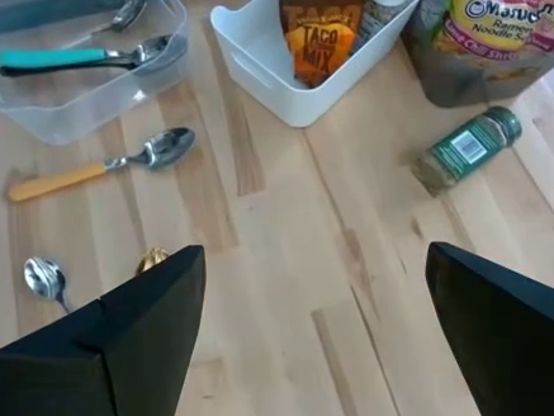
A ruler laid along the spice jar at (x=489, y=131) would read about 4.5 inches.
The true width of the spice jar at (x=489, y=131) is 1.7 inches.
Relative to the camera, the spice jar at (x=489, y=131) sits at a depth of 16.0 inches.
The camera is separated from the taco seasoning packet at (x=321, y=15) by 14.7 inches.
